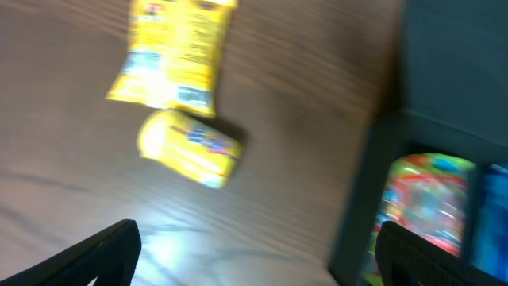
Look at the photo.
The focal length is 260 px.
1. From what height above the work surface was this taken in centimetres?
roughly 31 cm
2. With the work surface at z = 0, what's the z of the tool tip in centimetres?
roughly 22 cm
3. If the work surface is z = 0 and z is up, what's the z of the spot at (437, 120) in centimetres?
roughly 8 cm
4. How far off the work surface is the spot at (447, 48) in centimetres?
roughly 3 cm
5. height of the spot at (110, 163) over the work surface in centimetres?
roughly 0 cm
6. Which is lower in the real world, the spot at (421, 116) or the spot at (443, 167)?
the spot at (443, 167)
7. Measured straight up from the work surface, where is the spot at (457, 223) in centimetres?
roughly 3 cm
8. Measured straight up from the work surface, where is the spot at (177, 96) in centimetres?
roughly 3 cm
